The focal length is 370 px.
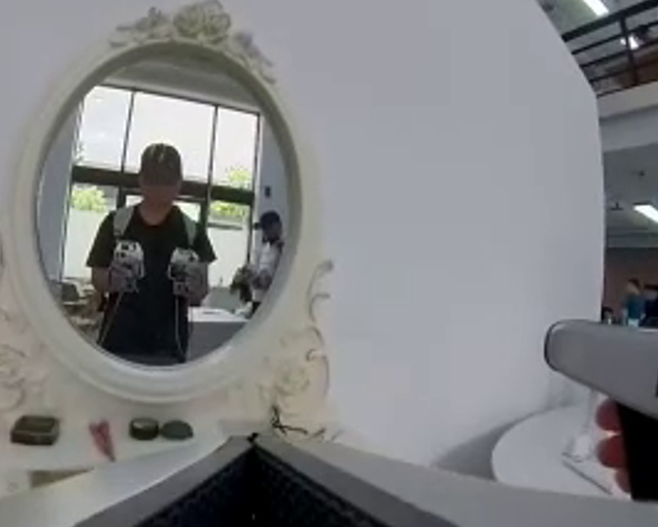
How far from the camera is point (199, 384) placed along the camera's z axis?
0.596 metres

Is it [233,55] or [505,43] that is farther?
[505,43]

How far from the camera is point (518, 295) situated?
3.618 ft

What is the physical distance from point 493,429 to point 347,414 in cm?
57.7

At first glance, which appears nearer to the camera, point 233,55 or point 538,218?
point 233,55

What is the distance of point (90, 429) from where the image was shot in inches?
19.03

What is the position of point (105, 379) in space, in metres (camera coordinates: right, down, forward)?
(-0.353, 0.192, 0.513)

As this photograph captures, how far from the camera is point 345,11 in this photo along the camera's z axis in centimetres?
74.9

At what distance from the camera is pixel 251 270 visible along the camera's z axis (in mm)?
664

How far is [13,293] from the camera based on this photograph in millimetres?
440

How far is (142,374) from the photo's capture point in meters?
0.550

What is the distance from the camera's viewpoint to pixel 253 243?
0.665 m

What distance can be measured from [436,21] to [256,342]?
942 millimetres

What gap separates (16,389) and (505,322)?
1.179 meters

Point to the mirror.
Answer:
(159, 223)

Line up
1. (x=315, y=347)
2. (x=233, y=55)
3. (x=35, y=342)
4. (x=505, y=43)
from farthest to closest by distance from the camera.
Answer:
(x=505, y=43) → (x=315, y=347) → (x=233, y=55) → (x=35, y=342)

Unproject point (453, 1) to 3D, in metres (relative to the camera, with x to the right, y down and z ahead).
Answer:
(0.393, -0.754, 0.967)

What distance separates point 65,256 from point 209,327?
273mm
